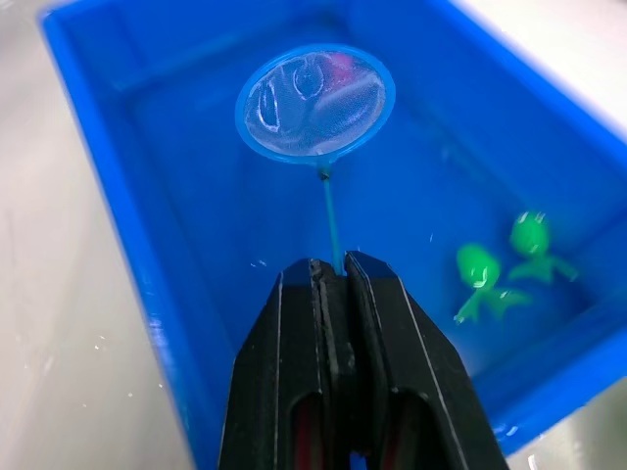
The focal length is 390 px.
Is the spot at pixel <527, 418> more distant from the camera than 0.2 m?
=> no
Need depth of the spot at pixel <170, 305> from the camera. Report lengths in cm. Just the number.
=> 13.0
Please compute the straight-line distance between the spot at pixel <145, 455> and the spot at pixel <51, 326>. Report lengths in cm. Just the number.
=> 9.4
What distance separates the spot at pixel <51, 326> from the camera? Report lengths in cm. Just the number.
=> 21.4
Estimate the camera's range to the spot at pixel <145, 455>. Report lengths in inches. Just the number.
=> 7.0
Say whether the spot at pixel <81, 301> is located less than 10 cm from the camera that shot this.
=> no
